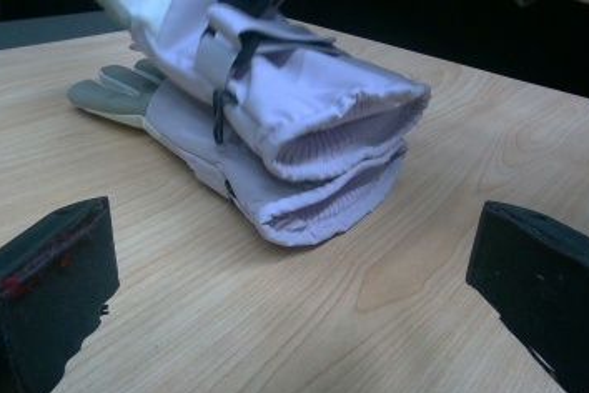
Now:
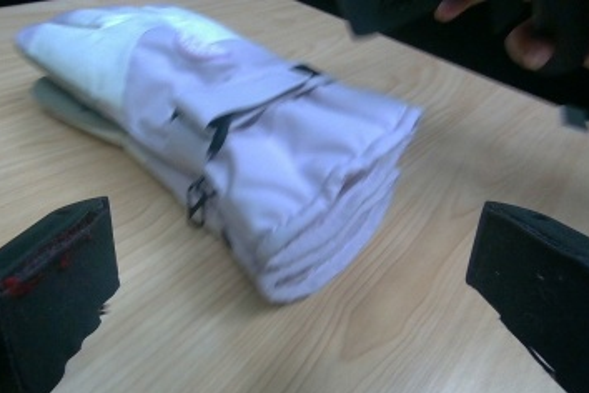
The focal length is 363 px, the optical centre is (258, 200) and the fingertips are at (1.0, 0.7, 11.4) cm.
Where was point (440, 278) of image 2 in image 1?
[464, 244]
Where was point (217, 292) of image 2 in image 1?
[228, 247]
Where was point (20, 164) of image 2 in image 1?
[55, 150]
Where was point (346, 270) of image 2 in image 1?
[358, 231]
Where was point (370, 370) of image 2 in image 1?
[386, 321]
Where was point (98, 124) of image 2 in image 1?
[124, 107]
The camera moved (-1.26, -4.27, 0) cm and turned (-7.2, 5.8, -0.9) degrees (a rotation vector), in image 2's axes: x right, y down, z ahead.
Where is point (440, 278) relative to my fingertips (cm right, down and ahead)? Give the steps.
Match in image 1: (464, 244)
Lens distortion: small
Corrected for the turn = (464, 244) rotated by (7.2, -5.8, 0.9) degrees = (416, 200)
Parallax in y = 200 - 278 = -78 px
Pixels from centre = 200 - 200 = 0 px
Depth = (focal length * move down - pixels from centre * move ahead) / parallax = (363 * (-4.27) - 0 * 0) / (-78) = (-1550.01 - 0) / (-78) = -1550.01 / (-78) = 19.9 cm
Right of the camera ~ 10.1 cm
Down from the camera ~ 4.4 cm
From the fingertips = (right, down, depth) - fingertips = (10.1, 4.4, 19.9) - (1.0, 0.7, 11.4) = (9.1, 3.7, 8.5) cm
Between the fingers? no
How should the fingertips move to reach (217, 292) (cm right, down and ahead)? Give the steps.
Match in image 1: (228, 247)
Lens distortion: small
Corrected for the turn = (228, 247) rotated by (7.2, -5.8, 0.9) degrees = (191, 201)
Parallax in y = 201 - 292 = -91 px
Pixels from centre = 201 - 200 = 1 px
Depth = (focal length * move down - pixels from centre * move ahead) / parallax = (363 * (-4.27) - 1 * 0) / (-91) = (-1550.01 - 0) / (-91) = -1550.01 / (-91) = 17.0 cm
Right of the camera = (x - centre x) * depth / focal length = (217 - 258) * 17.0 / 363 = -1.9 cm
Down from the camera = (y - centre y) * depth / focal length = (292 - 200) * 17.0 / 363 = 4.3 cm
From the fingertips = (right, down, depth) - fingertips = (-1.9, 4.3, 17.0) - (1.0, 0.7, 11.4) = (-2.9, 3.6, 5.6) cm
Between the fingers? no
